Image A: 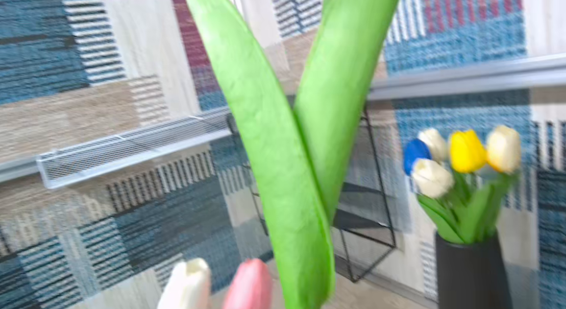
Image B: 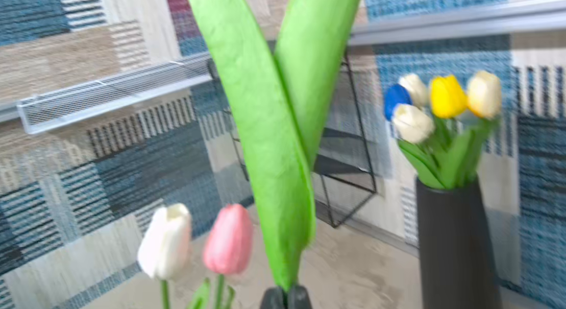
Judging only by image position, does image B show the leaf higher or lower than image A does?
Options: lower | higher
higher
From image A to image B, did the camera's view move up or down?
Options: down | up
down
